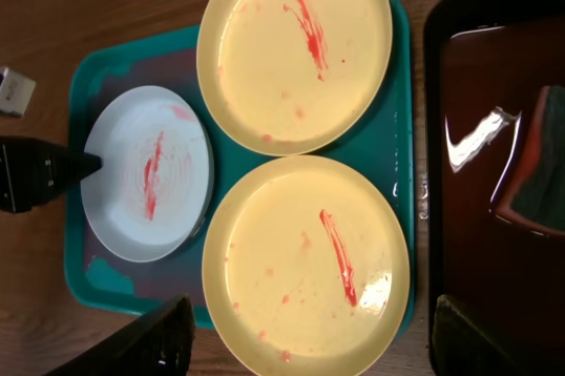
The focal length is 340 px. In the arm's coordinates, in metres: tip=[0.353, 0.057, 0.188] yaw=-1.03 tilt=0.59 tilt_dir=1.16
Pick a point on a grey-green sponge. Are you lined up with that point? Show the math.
Grey-green sponge: at (562, 158)
Where the gripper would land: (396, 243)
Offset right in the picture ≈ 0.111 m
Offset up in the picture ≈ 0.063 m
Picture right, in the arm's axes = (cos(yaw), sin(yaw)) = (cos(-1.03), sin(-1.03)) = (0.515, -0.857)
Picture up, in the arm's axes = (-sin(yaw), cos(yaw)) = (0.857, 0.515)
Move = offset right · picture right + offset up · picture up = 0.111 · (0.515, -0.857) + 0.063 · (0.857, 0.515) = (0.111, -0.063) m
Target = tip + move = (0.353, 0.057) + (0.111, -0.063) = (0.464, -0.006) m
Length of the move = √(0.111² + (-0.063)²) = 0.128 m
Lined up (within 0.02 m)? 0.128 ≥ 0.02, so no
